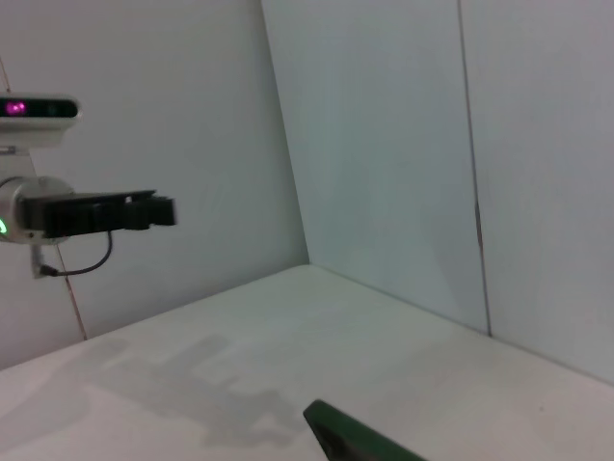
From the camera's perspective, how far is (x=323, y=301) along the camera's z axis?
82.2 centimetres

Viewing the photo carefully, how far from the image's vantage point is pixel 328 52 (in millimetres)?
772

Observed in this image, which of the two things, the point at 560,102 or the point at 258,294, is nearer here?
the point at 560,102

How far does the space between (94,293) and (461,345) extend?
1.716ft

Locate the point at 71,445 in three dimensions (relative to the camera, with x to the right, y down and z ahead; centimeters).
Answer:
(-23.5, 21.4, 59.1)

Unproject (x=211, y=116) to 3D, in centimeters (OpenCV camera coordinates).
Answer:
(-14.4, -17.3, 88.8)

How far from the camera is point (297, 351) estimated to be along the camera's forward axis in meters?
0.690

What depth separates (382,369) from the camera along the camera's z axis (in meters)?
0.616

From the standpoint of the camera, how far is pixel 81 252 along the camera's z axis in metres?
0.833

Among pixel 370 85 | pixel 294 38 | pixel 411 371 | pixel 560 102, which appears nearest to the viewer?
pixel 560 102

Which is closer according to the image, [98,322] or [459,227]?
[459,227]

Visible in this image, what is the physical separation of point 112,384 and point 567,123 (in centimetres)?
56.2

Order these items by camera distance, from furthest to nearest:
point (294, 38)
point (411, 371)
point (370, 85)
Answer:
point (294, 38) > point (370, 85) > point (411, 371)

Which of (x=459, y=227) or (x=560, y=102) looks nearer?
(x=560, y=102)

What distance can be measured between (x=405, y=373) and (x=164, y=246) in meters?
0.447

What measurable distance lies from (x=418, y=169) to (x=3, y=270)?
559mm

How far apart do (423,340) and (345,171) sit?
0.274 metres

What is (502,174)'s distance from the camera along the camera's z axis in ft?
1.859

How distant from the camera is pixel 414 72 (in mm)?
635

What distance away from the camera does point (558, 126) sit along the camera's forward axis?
49.6 centimetres

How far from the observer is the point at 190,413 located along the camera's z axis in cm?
60.7

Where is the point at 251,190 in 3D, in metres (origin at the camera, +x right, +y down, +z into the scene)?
(-0.091, -0.065, 0.946)

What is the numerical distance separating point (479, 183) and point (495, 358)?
180 millimetres
